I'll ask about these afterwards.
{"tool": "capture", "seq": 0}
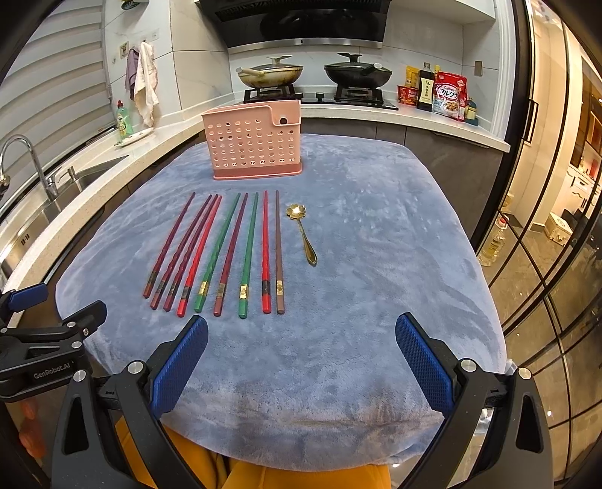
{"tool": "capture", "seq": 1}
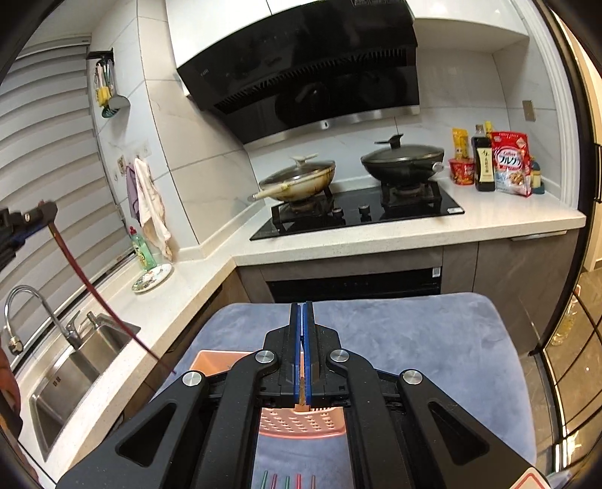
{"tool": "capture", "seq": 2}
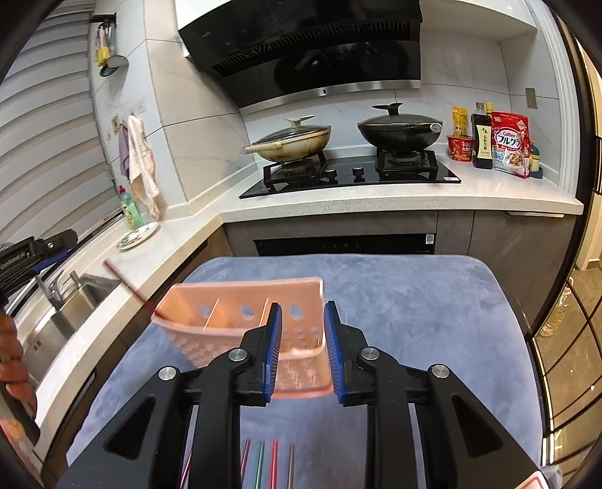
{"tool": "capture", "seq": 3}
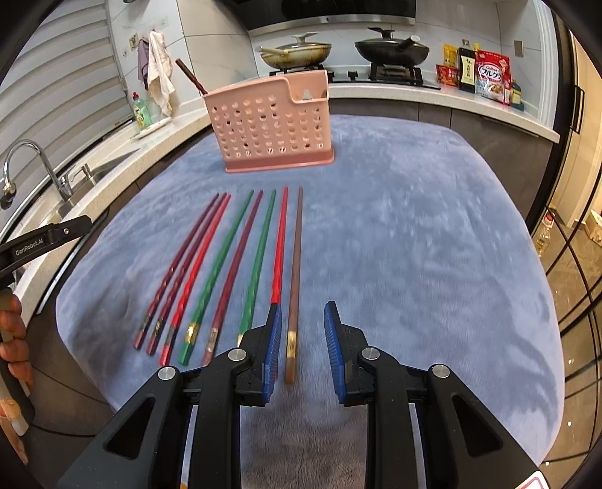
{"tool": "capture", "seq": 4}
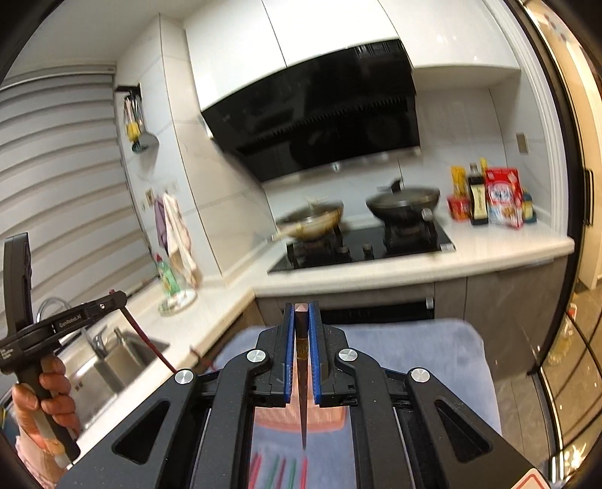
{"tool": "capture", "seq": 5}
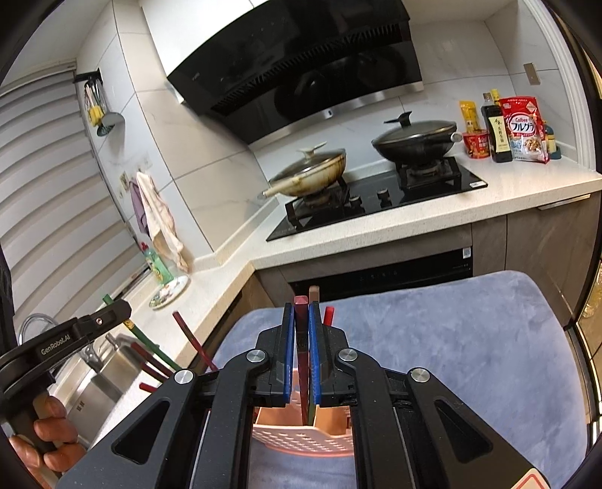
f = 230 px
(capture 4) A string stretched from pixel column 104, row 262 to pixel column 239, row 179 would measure 82.4 cm.
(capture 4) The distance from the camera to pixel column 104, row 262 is 81.3 cm.
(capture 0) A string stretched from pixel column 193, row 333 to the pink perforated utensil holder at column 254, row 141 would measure 38.5 cm.
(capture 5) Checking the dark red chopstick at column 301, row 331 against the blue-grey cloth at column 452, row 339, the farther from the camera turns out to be the blue-grey cloth.
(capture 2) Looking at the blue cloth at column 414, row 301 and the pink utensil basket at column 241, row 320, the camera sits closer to the pink utensil basket.
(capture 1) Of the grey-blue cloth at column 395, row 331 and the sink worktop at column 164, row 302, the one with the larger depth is the sink worktop.
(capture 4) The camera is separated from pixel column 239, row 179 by 115.6 cm.
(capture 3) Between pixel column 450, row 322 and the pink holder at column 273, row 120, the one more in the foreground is pixel column 450, row 322.
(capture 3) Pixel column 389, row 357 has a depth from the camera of 7.4 cm.
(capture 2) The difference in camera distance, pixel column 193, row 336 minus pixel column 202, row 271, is -35.6 cm.
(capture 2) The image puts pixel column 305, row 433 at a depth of 21.2 cm.
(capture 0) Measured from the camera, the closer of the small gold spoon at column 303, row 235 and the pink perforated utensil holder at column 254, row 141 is the small gold spoon.
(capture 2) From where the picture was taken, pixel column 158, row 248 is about 60.4 cm away.
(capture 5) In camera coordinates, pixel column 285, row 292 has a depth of 80.2 cm.
